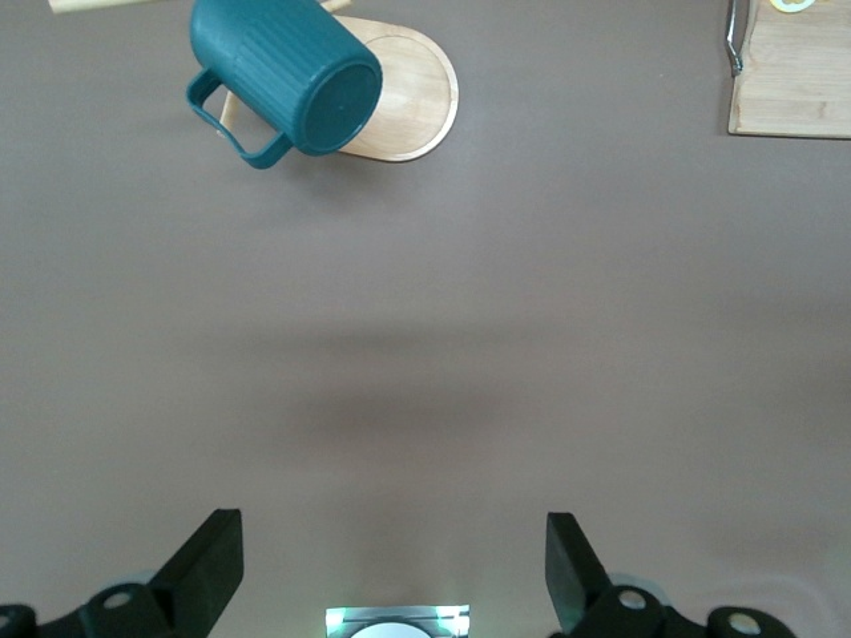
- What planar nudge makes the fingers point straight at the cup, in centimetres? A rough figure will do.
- 8cm left, 21cm up
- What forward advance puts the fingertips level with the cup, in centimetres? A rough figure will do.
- 15cm
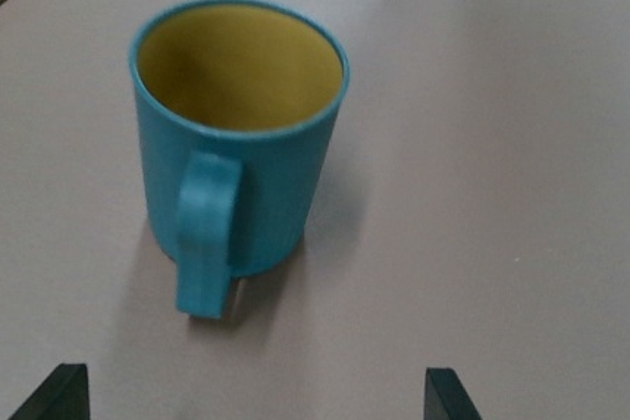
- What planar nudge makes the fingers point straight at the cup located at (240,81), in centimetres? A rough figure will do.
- 1cm left, 9cm up
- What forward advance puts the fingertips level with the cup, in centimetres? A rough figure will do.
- 10cm
